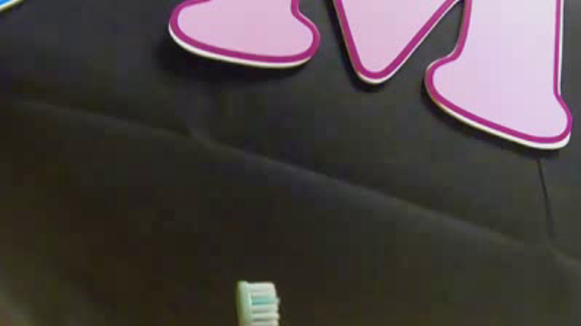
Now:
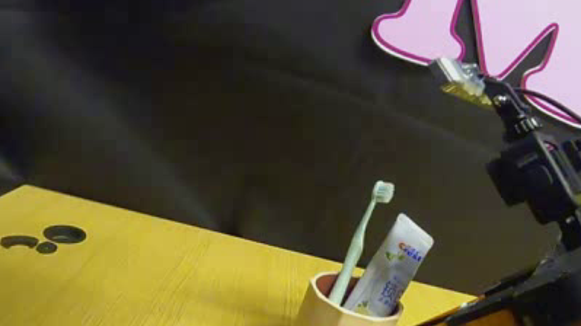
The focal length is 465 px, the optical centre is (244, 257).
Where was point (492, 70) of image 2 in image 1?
[371, 63]
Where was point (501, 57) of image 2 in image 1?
[383, 43]
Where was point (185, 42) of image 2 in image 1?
out of view
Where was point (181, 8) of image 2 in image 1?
out of view
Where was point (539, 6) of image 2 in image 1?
out of view
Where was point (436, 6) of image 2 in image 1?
out of view
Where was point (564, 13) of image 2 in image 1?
out of view
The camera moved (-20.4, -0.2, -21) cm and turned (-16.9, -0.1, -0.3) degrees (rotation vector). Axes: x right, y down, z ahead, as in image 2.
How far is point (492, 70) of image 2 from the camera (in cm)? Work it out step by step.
Match in image 1: (371, 63)
Lens distortion: too large to triangulate
Depth ≈ 47.7 cm
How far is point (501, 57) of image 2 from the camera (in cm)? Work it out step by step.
Match in image 1: (383, 43)
Lens distortion: too large to triangulate
Depth ≈ 46.6 cm
